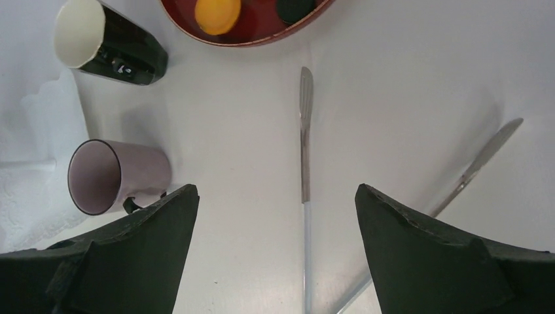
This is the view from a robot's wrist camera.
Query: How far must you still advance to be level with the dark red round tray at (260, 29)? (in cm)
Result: 25.9cm
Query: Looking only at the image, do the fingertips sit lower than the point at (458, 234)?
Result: No
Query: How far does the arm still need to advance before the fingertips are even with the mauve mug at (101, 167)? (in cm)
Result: 14.1cm
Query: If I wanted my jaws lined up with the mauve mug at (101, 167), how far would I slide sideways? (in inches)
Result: Left 9.2in
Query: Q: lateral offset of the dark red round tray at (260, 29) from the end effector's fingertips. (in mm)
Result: Left 21mm
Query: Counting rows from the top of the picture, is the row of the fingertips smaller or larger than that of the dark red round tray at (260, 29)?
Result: Larger
